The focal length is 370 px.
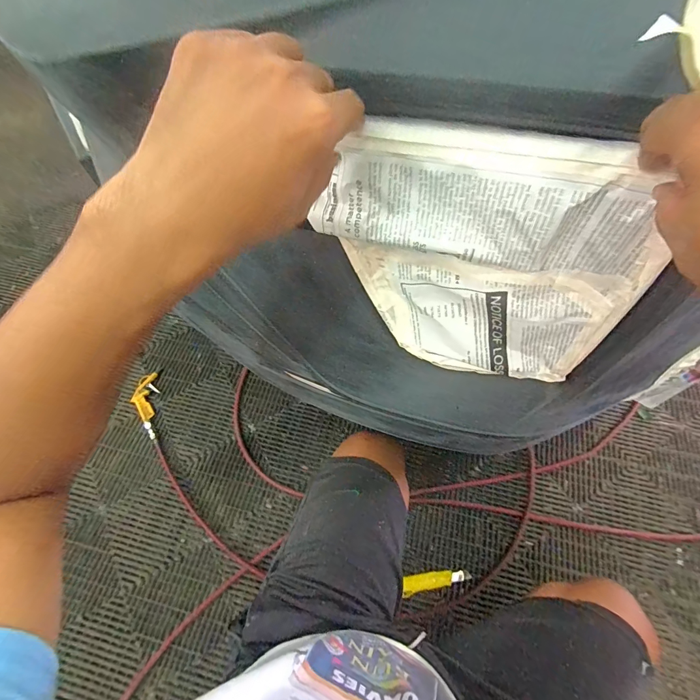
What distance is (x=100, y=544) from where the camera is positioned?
34.19 inches

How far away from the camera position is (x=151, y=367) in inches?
43.91

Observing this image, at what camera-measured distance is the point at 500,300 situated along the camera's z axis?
0.336 meters

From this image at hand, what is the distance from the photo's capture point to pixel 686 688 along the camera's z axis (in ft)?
2.458

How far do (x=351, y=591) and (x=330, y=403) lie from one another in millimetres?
278

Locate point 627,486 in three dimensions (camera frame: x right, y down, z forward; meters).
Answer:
(0.700, 0.345, 0.943)

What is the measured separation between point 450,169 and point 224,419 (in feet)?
3.106

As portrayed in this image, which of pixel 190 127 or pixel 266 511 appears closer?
pixel 190 127

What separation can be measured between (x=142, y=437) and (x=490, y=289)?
1009 mm

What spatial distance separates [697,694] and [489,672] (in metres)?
0.569

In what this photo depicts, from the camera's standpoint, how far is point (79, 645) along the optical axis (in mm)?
768

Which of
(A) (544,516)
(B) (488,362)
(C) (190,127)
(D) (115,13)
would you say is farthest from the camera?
(A) (544,516)

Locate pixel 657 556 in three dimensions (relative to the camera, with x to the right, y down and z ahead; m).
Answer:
(0.718, 0.480, 0.870)

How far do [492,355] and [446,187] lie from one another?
0.650 ft

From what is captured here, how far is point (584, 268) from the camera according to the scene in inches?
11.28

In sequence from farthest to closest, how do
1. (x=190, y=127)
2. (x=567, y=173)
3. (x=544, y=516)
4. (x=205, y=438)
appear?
(x=205, y=438), (x=544, y=516), (x=567, y=173), (x=190, y=127)

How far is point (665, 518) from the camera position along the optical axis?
0.901 meters

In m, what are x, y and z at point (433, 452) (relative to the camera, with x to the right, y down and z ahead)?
(0.221, 0.271, 0.984)

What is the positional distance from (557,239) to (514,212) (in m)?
0.044

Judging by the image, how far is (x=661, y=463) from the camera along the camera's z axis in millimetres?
973

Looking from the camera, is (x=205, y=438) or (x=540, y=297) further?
(x=205, y=438)

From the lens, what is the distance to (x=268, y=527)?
0.905 m

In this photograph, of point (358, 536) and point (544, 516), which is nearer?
point (358, 536)
